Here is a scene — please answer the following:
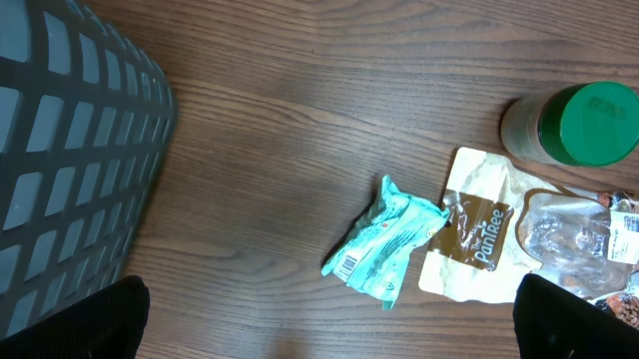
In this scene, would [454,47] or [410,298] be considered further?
[410,298]

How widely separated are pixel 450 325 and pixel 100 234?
347 millimetres

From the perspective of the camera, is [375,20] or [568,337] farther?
[375,20]

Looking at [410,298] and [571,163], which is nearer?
[571,163]

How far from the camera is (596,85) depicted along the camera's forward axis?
0.802ft

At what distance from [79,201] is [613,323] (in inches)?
9.13

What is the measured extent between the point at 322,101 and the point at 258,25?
0.096m

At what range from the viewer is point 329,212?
1.109 ft

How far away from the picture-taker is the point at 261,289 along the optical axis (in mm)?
348

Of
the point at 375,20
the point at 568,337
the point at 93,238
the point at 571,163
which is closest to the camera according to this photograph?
the point at 568,337

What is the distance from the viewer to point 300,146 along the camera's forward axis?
0.329m

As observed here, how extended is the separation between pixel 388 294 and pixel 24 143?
0.968 ft

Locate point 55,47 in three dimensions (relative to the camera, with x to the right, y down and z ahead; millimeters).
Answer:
(-111, -56, 134)

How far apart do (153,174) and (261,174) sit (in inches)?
3.93

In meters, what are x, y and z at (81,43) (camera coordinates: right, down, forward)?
(-0.113, -0.065, 0.151)

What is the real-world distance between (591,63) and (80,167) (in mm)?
442

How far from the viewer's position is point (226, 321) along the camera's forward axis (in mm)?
352

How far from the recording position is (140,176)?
261 mm

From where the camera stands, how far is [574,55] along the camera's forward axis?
32.1 cm

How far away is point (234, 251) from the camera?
34.2 cm

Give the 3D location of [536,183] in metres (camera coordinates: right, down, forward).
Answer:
(0.222, 0.004, 0.331)

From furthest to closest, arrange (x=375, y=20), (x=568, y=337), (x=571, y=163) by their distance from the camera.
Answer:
(x=375, y=20) → (x=571, y=163) → (x=568, y=337)

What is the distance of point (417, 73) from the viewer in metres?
0.322
